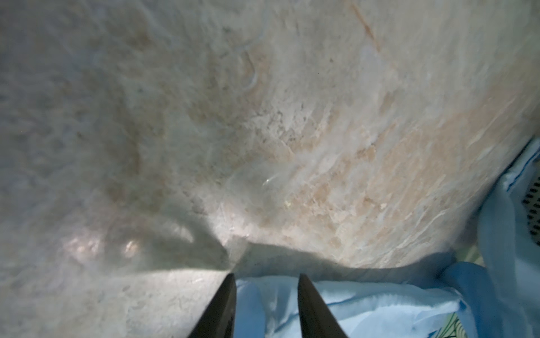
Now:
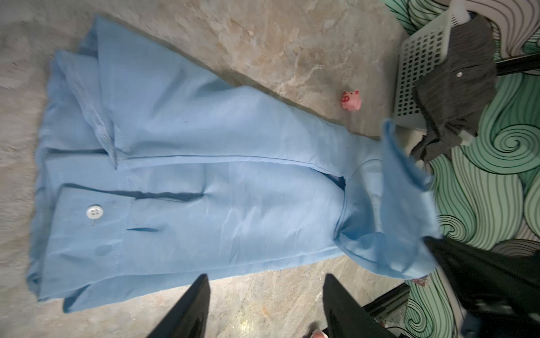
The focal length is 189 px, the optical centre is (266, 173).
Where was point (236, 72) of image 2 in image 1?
[340, 261]
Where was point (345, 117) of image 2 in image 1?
[438, 254]
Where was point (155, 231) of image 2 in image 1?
out of view
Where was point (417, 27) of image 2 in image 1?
out of view
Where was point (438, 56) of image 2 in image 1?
out of view
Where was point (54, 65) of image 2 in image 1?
out of view
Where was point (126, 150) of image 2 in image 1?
out of view
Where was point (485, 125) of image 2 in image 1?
out of view
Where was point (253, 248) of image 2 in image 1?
out of view
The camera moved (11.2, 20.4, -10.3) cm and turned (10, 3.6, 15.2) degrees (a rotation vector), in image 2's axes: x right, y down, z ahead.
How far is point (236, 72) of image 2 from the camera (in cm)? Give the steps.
Match in image 1: (340, 261)
Lens distortion: small, but non-square pixels can throw off triangulation
Depth by eye ≈ 25.2 cm
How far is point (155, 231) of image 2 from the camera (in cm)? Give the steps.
Match in image 1: out of view, so can't triangulate
Depth by eye ≈ 20.6 cm
